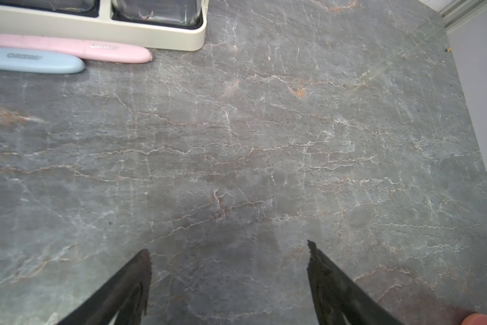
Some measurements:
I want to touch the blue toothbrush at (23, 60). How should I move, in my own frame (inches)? 5.6 inches left, 3.5 inches up, 2.9 inches forward
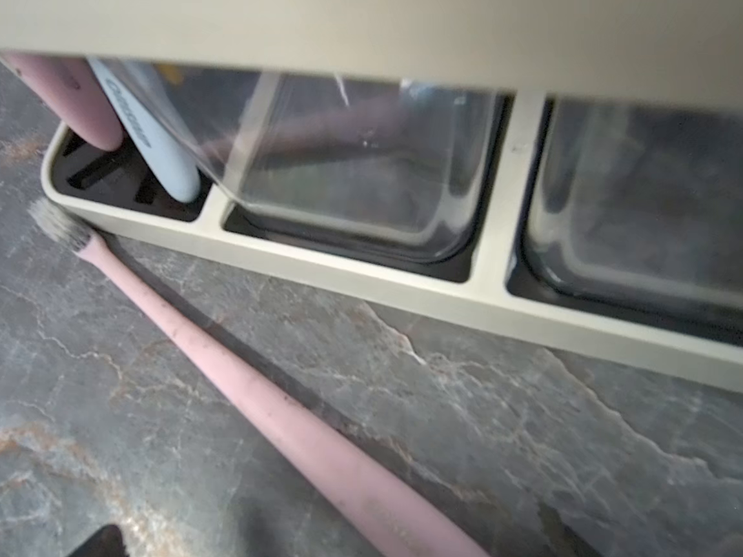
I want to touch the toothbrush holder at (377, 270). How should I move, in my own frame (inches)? 0.4 inches right, 1.9 inches up, 1.4 inches forward
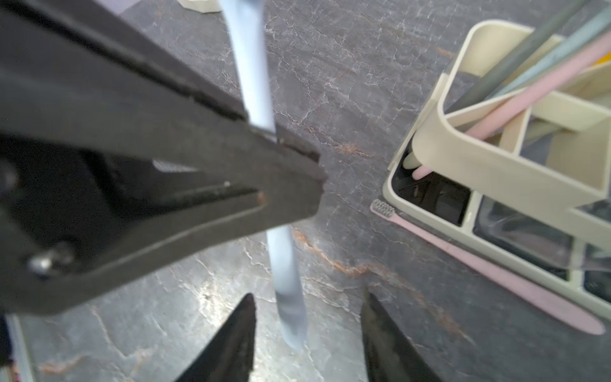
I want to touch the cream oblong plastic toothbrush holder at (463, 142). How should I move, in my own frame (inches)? 2.9 inches right, 2.3 inches up, 1.5 inches forward
